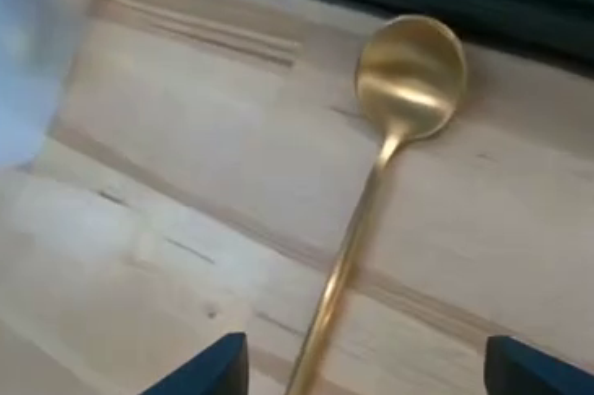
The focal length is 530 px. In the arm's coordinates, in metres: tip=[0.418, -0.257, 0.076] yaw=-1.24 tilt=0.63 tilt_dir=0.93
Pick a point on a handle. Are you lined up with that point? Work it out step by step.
Handle: pixel (311, 351)
Where the gripper would land if lowered vertically: (448, 351)
Gap right in the image ≈ -0.050 m
Gap up in the image ≈ -0.001 m
Image right, in the arm's axes = (cos(yaw), sin(yaw)) = (cos(-1.24), sin(-1.24)) = (0.325, -0.946)
Image up, in the arm's axes = (-sin(yaw), cos(yaw)) = (0.946, 0.325)
Move = gap right × image right + gap up × image up = -0.050 × (0.325, -0.946) + (-0.001) × (0.946, 0.325) = (-0.017, 0.047) m
New position = tip + move = (0.418, -0.257) + (-0.017, 0.047) = (0.401, -0.210) m
Distance to move = √((-0.017)² + 0.047²) = 0.050 m
Lined up (within 0.02 m)? 0.050 ≥ 0.02, so no
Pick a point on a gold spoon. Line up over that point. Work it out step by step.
Gold spoon: pixel (412, 59)
Where the gripper would land if lowered vertically: (448, 351)
Gap right in the image ≈ -0.005 m
Gap up in the image ≈ 0.096 m
Image right, in the arm's axes = (cos(yaw), sin(yaw)) = (cos(-1.24), sin(-1.24)) = (0.325, -0.946)
Image up, in the arm's axes = (-sin(yaw), cos(yaw)) = (0.946, 0.325)
Move = gap right × image right + gap up × image up = -0.005 × (0.325, -0.946) + 0.096 × (0.946, 0.325) = (0.089, 0.036) m
New position = tip + move = (0.418, -0.257) + (0.089, 0.036) = (0.507, -0.221) m
Distance to move = √(0.089² + 0.036²) = 0.096 m
Lined up before moving (within 0.02 m)? 0.096 ≥ 0.02, so no
